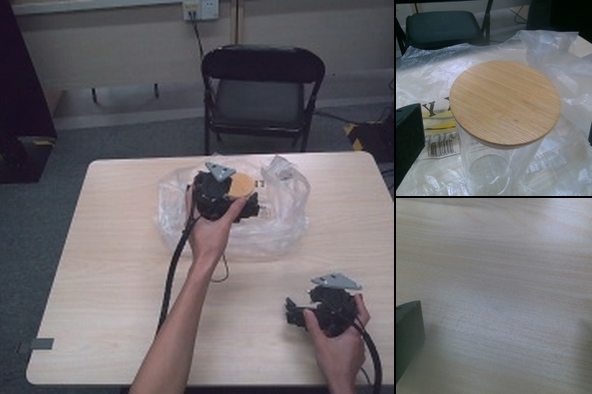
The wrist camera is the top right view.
the round bamboo lid near <504, 101> vs the surface at <560, 13> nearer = round bamboo lid near <504, 101>
viewer distance to the surface at <518, 10> (centimetres) = 186.7
the round bamboo lid near <504, 101> distance from the surface at <545, 177> (centimetres) = 18.2
the surface at <439, 17> depth estimate (centimetres) = 101.4
the surface at <524, 20> camera distance (centimetres) = 186.5
far object the surface at <539, 59> vs the surface at <545, 177> = surface at <545, 177>
the surface at <530, 45> depth value (centimetres) = 17.9
